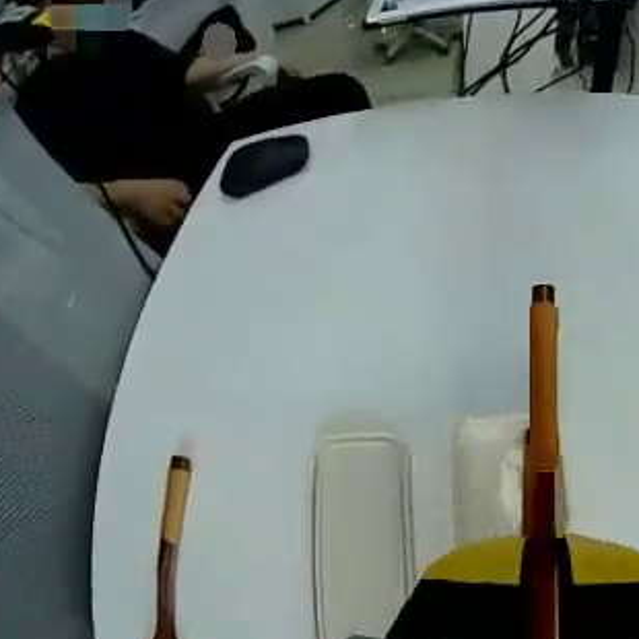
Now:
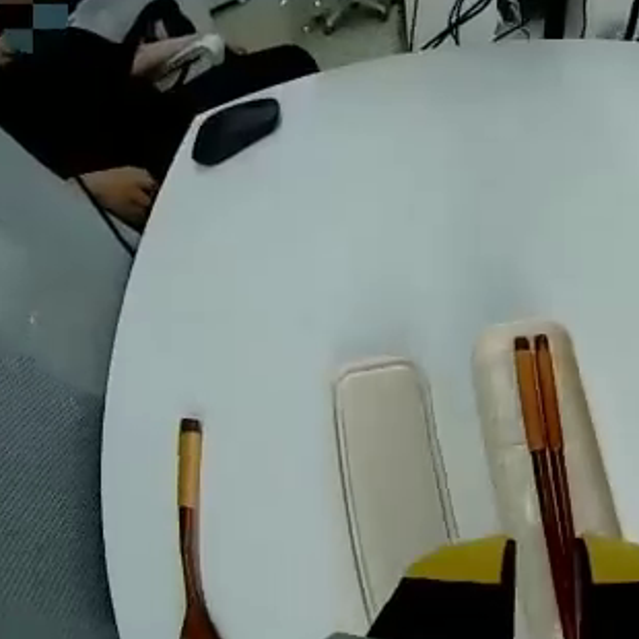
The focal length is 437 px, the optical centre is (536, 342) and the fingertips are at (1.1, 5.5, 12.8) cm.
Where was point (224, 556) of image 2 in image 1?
[197, 594]
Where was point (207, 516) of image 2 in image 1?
[185, 553]
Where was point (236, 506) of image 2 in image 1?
[214, 549]
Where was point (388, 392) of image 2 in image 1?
[367, 467]
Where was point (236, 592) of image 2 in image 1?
[204, 627]
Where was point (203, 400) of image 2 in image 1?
[195, 438]
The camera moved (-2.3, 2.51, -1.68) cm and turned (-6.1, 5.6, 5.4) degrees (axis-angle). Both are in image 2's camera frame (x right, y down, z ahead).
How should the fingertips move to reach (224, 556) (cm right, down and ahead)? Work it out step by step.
In image 1: (197, 594)
Lens distortion: too large to triangulate
Depth: about 17.5 cm
Right of the camera: about -17.4 cm
Down from the camera: about 11.9 cm
Offset = (right, down, depth) - fingertips = (-17.4, 11.9, 17.5) - (1.1, 5.5, 12.8) = (-18.5, 6.4, 4.7) cm
Would closing now pinch that exact spot? no
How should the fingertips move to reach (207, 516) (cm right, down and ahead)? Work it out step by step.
In image 1: (185, 553)
Lens distortion: too large to triangulate
Depth: about 18.3 cm
Right of the camera: about -18.9 cm
Down from the camera: about 10.0 cm
Offset = (right, down, depth) - fingertips = (-18.9, 10.0, 18.3) - (1.1, 5.5, 12.8) = (-20.0, 4.5, 5.5) cm
Would closing now pinch that exact spot? no
